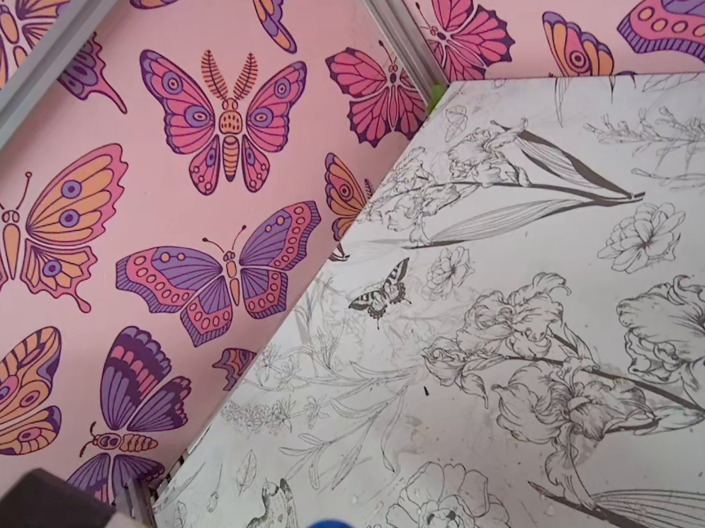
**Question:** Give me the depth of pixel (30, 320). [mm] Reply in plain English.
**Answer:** The distance from the camera to pixel (30, 320) is 558 mm.

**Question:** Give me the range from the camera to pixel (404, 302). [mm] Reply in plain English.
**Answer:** In this image, the depth of pixel (404, 302) is roughly 537 mm.

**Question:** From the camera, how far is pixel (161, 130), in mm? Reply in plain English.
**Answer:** In camera coordinates, pixel (161, 130) has a depth of 592 mm.

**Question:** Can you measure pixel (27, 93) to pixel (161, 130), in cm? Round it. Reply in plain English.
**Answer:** The segment joining pixel (27, 93) and pixel (161, 130) has a length of 14 cm.

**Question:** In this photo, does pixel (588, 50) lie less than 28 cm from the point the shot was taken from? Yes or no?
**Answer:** no

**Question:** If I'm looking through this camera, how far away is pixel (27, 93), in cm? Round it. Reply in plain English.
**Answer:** Seen from the camera, pixel (27, 93) lies at a depth of 49 cm.

